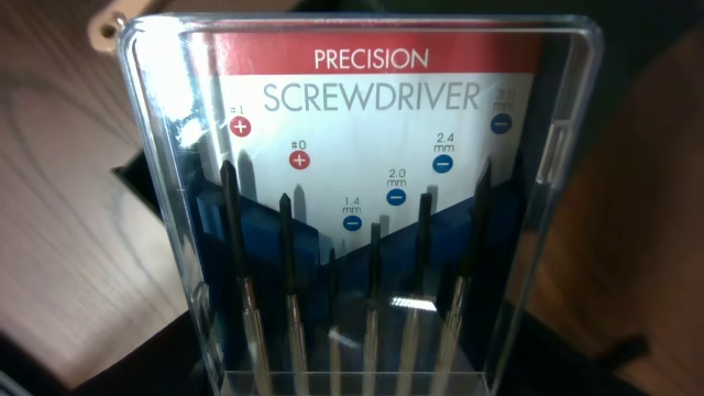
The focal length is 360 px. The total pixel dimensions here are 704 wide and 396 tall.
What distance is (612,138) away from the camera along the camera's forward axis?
311 millimetres

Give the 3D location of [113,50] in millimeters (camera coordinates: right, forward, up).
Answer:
(-176, 265, 110)

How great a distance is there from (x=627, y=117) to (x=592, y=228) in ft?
0.335

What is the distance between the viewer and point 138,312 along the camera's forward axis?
1.024ft

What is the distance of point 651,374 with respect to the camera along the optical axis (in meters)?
0.359

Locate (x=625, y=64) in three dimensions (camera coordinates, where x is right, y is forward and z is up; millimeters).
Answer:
(235, 300, 112)

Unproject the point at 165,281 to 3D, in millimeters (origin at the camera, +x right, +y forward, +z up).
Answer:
(-159, 308, -73)

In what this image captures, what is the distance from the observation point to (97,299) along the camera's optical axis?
307 mm

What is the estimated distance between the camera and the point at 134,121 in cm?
27.8

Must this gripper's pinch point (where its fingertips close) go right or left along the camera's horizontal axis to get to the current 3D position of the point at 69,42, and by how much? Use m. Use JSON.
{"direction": "left", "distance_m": 0.207}

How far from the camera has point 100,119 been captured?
0.275 metres

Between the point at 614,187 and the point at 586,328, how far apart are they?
0.456ft

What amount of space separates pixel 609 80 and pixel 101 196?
0.435 m

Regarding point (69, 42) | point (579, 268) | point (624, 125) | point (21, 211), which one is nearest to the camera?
point (69, 42)

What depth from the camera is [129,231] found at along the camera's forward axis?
29.6cm

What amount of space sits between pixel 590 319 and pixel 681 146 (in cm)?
17.8

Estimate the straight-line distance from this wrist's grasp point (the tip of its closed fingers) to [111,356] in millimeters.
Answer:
329

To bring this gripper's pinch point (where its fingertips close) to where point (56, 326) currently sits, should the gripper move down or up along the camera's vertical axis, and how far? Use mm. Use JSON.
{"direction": "down", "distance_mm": 78}

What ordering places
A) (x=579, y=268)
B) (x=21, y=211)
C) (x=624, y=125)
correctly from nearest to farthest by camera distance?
(x=21, y=211)
(x=624, y=125)
(x=579, y=268)

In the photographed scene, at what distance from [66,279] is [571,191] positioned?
17.58 inches

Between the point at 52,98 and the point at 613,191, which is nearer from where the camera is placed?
the point at 52,98

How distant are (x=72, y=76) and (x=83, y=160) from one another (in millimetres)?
63

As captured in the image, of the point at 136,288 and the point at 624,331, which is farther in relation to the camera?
the point at 624,331

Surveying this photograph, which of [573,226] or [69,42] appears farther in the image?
[573,226]

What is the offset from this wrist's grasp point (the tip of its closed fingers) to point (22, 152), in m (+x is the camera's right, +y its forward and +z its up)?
(-0.254, 0.181, 0.069)

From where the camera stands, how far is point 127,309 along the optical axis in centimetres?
31.1

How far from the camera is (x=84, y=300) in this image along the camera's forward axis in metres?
0.306
